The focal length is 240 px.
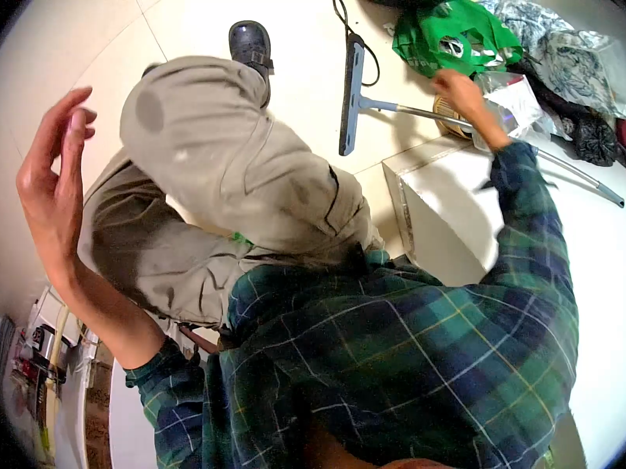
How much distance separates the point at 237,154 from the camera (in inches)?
7.25

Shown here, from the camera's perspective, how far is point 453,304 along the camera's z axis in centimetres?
18.9

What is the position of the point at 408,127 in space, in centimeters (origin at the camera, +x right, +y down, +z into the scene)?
(31.8, -35.8, 70.8)

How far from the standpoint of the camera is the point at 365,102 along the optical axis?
569 millimetres

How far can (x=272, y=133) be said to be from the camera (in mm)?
208

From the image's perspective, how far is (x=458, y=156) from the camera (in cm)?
65.0

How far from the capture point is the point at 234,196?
0.651ft

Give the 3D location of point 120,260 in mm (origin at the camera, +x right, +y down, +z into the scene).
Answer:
(-239, 34, 227)

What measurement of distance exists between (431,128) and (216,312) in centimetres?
84.2

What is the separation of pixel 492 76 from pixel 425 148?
0.358m

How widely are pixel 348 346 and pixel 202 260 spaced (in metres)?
0.247

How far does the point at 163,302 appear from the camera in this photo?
268 millimetres

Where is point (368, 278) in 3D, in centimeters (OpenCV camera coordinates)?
(6.7, 5.4, 28.3)

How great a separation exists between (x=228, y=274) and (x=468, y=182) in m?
0.646

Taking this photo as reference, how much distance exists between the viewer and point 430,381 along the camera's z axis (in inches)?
5.78

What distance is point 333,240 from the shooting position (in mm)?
318
